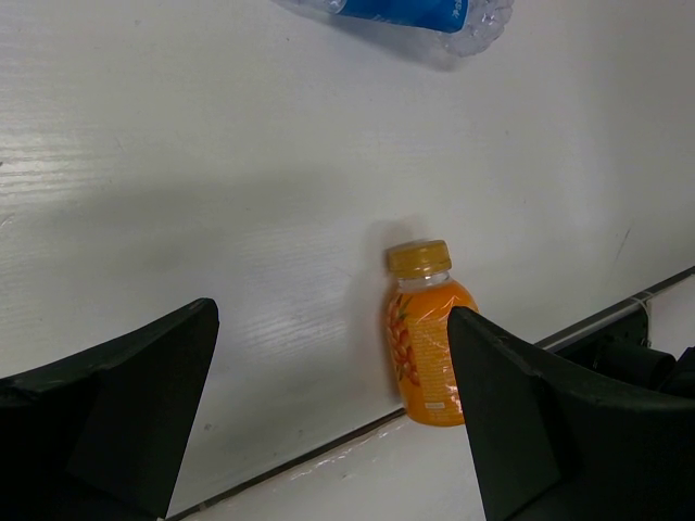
- How far apart are the surface at x=189, y=233 and the short orange bottle seen at x=426, y=347 in real space, point to point?
- approx 6.1 inches
- Estimate depth: the short orange bottle seen at x=426, y=347.
- That's 10.5 inches.
- Between the surface at x=189, y=233 and the surface at x=457, y=360, which is further from where the shot was taken?
- The surface at x=189, y=233, I'd say.
- From where this photo was taken, how far away is the surface at x=79, y=360?
- The camera is 3.5 inches from the surface at x=79, y=360.
- Which has the larger distance to the camera, the surface at x=165, y=225 or the surface at x=354, y=405?
- The surface at x=354, y=405 is further away.
- Need to know the nearer one: the surface at x=357, y=246 or the surface at x=290, y=80.
- The surface at x=290, y=80, I think.
